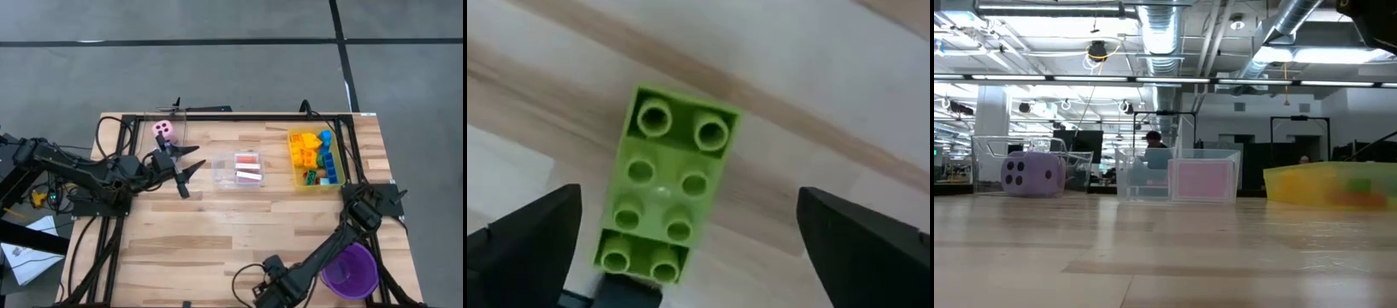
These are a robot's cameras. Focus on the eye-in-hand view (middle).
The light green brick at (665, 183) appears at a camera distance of 107 mm.
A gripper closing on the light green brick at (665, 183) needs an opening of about 31 mm.
